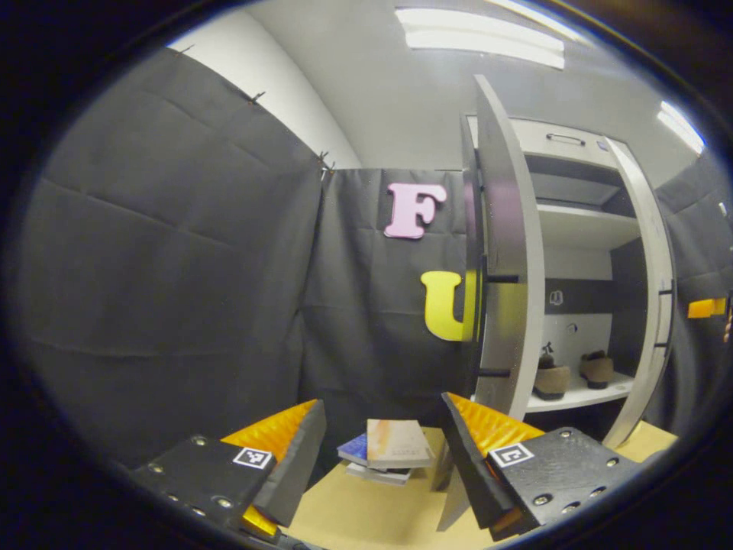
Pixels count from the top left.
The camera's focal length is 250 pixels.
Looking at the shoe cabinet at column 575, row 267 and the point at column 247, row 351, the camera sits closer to the shoe cabinet at column 575, row 267.
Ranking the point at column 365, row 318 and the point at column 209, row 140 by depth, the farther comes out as the point at column 365, row 318.
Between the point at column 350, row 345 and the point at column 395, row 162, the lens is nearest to the point at column 350, row 345.
